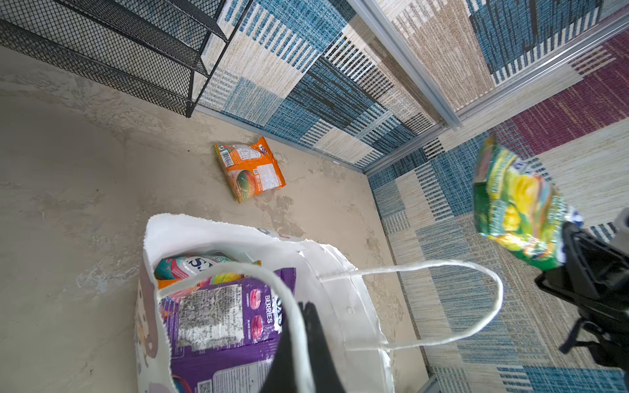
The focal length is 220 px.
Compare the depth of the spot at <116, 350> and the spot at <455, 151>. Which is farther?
spot at <455, 151>
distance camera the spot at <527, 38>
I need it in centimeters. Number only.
55.6
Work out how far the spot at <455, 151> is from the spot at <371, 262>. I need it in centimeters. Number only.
47.7
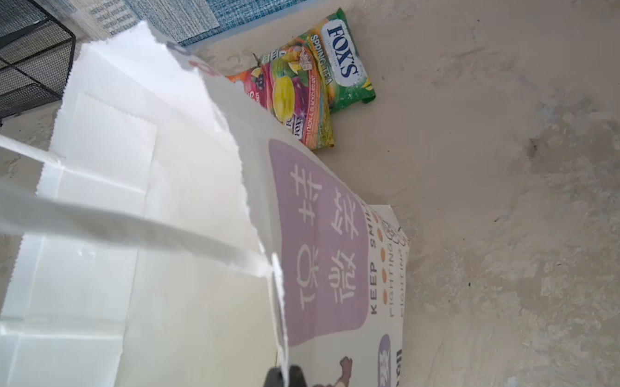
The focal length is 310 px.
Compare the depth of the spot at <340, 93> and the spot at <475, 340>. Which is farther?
spot at <340, 93>
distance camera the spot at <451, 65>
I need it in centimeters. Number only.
40.6
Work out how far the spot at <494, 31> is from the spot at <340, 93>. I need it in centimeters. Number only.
19.3
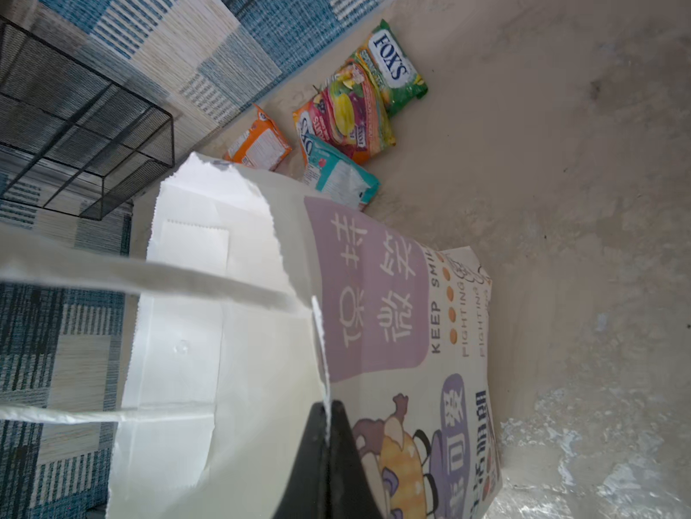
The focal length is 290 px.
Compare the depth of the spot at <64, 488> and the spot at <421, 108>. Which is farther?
spot at <64, 488>
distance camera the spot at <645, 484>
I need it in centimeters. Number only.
24.6
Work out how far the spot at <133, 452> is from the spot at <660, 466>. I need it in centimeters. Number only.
37.6
